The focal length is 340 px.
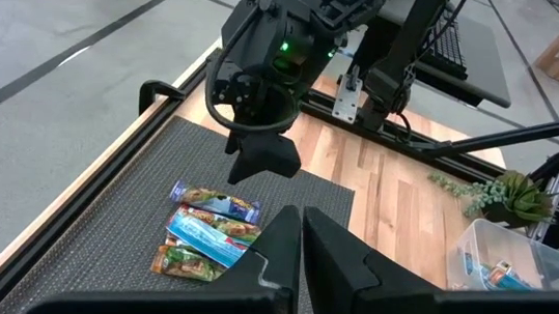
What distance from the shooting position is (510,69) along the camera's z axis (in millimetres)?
3584

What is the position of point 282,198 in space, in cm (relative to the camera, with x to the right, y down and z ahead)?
(0.5, 6.8, 55.3)

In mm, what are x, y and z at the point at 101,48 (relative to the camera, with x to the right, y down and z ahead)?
(-1098, -669, 2030)

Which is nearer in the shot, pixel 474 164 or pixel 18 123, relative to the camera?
pixel 474 164

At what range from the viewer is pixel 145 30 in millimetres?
2285

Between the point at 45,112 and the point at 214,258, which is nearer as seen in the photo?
the point at 214,258

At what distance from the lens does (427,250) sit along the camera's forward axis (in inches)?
22.41

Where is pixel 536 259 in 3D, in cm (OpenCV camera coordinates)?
(43.2, 17.3, 56.8)

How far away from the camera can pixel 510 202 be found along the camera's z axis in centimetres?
60.8

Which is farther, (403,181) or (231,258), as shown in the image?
(403,181)

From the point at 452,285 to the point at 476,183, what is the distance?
243mm

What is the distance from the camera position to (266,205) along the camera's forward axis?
1.753 feet

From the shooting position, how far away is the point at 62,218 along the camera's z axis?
0.415 m

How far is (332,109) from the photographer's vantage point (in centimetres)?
75.7

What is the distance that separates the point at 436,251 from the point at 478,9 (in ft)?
16.621

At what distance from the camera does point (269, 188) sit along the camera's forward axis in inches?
22.06

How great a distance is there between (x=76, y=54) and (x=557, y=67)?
456.5 centimetres

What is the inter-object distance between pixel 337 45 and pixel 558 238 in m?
0.746

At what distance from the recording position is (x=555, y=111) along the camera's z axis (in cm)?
318.0

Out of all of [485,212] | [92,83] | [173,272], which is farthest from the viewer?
[92,83]

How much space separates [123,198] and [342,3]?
1.242 ft

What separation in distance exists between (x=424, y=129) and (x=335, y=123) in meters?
0.247

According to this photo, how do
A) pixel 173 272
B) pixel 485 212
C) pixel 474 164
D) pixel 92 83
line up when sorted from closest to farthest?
pixel 173 272, pixel 485 212, pixel 474 164, pixel 92 83
